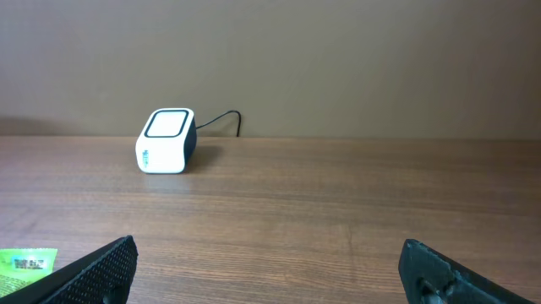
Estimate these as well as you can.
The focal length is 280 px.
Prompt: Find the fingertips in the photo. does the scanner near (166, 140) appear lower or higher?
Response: Higher

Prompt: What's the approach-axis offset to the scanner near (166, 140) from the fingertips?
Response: 377 millimeters

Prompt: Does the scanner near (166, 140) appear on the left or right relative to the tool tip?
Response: Left

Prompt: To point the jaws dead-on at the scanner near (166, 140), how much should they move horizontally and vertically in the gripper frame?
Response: Left by 182 millimeters, down by 113 millimeters

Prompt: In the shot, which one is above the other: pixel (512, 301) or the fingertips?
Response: The fingertips

